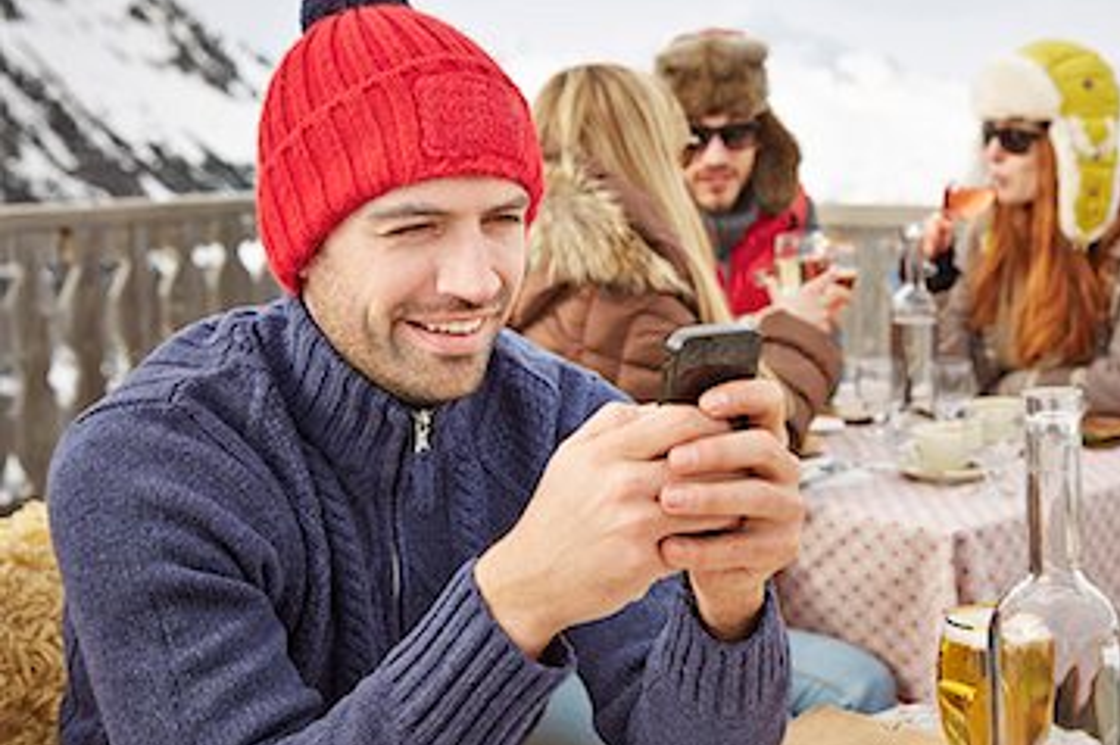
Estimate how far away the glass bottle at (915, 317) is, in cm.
295.3
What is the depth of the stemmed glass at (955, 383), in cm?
281.4
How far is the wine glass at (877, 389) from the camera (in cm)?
316.0
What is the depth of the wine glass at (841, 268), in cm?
302.5
